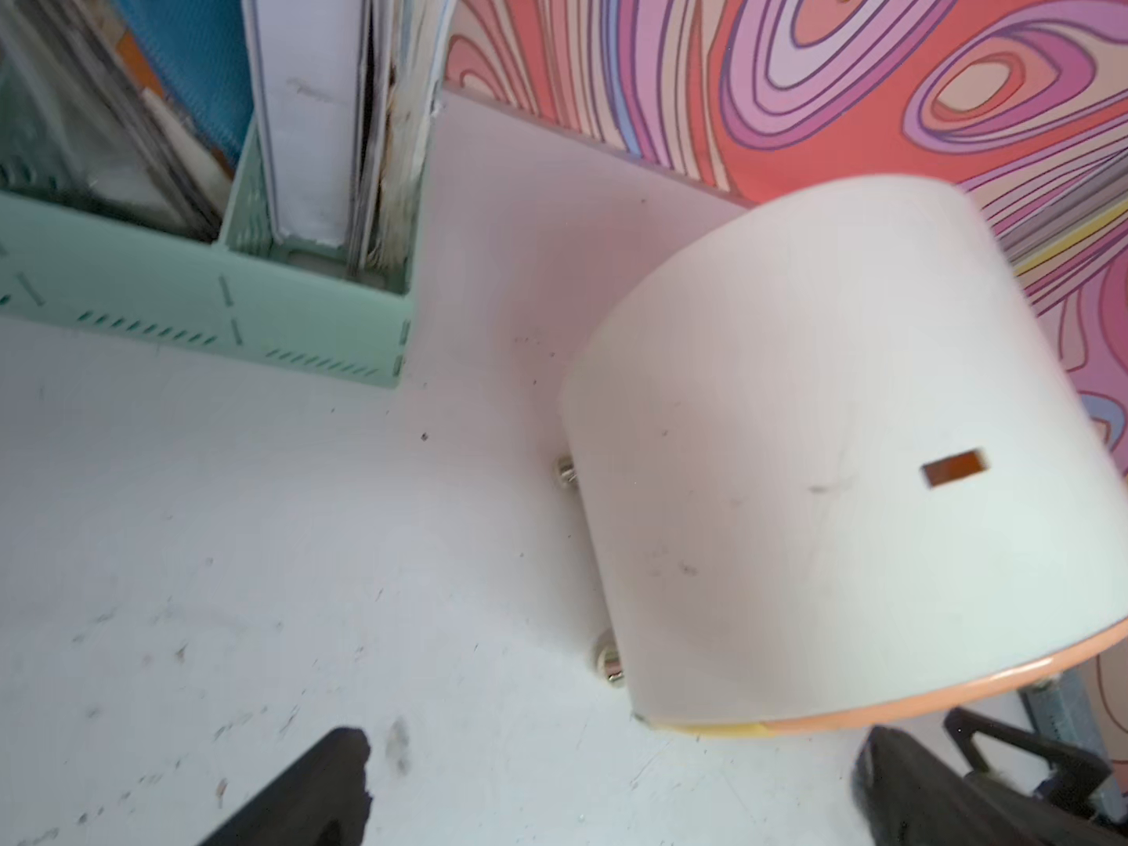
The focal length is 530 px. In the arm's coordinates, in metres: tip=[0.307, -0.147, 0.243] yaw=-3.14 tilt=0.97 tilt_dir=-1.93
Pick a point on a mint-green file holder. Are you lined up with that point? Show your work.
Mint-green file holder: pixel (186, 305)
Going straight down, the gripper lands at: (417, 725)
Error right in the image ~ -0.142 m
Error up in the image ~ 0.178 m
Image right, in the arm's axes = (cos(yaw), sin(yaw)) = (cos(-3.14), sin(-3.14)) = (-1.000, -0.002)
Image up, in the arm's axes = (-sin(yaw), cos(yaw)) = (0.002, -1.000)
Move = error right * image right + error up * image up = -0.142 * (-1.000, -0.002) + 0.178 * (0.002, -1.000) = (0.142, -0.178) m
Target = tip + move = (0.307, -0.147) + (0.142, -0.178) = (0.449, -0.325) m
Length of the move = sqrt(0.142**2 + (-0.178)**2) = 0.228 m
Lined up (within 0.02 m)? 0.228 >= 0.02, so no
